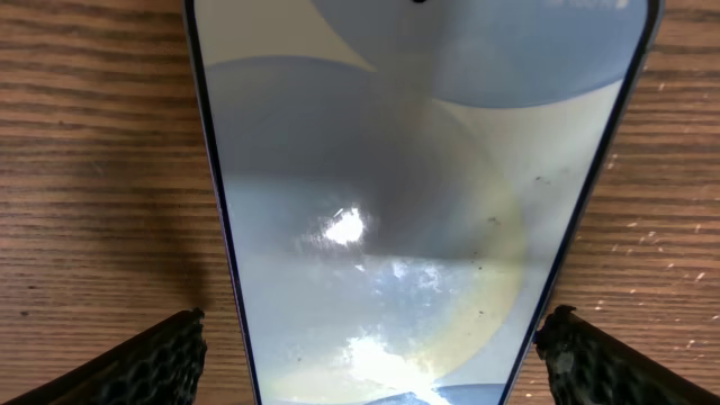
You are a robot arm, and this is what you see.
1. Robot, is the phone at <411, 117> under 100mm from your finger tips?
yep
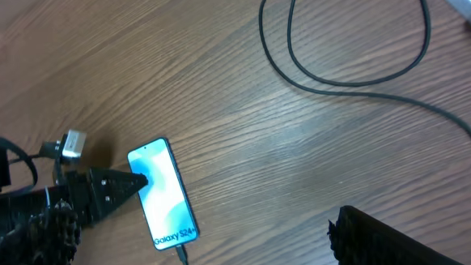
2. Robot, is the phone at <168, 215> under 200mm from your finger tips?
nope
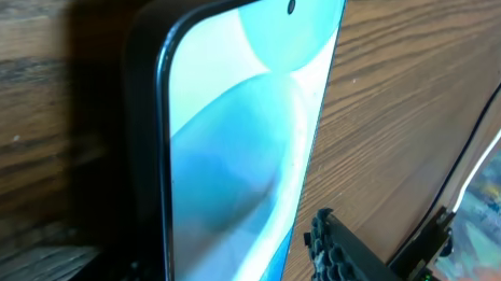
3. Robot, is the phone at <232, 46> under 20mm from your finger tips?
nope
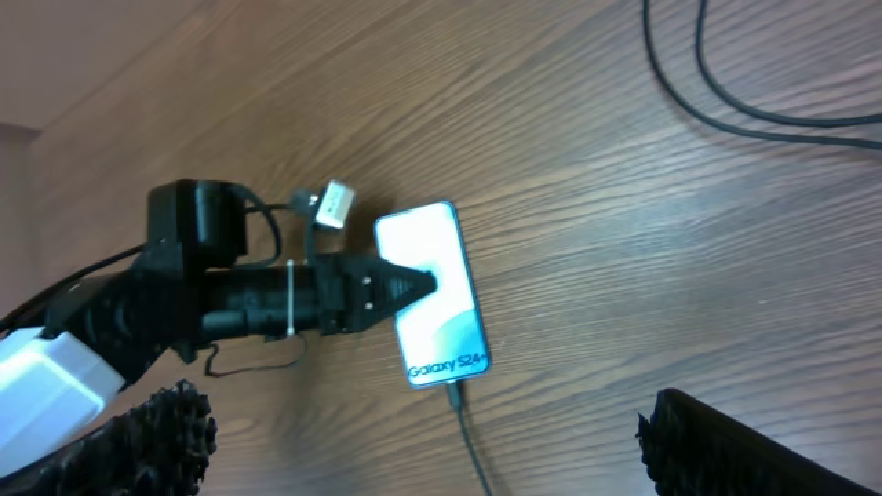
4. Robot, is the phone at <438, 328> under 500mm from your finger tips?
yep
